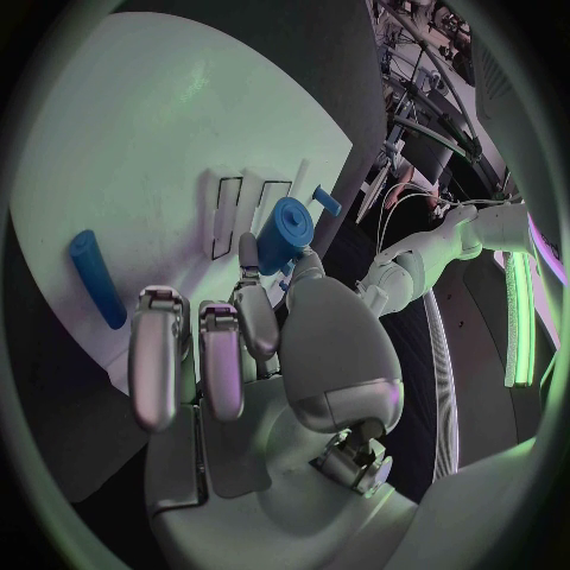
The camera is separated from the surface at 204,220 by 10.5 centimeters.
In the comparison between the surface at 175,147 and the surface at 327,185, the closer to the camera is the surface at 175,147.
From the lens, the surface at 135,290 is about 8.3 centimeters away.
